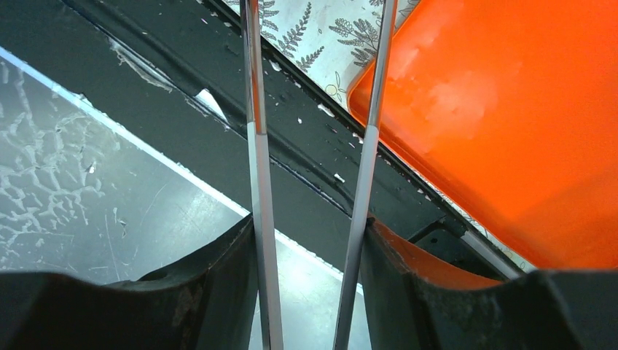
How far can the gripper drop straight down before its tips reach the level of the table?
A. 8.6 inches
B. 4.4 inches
B

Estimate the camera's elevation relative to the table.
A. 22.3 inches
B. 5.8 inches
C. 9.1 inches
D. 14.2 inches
C

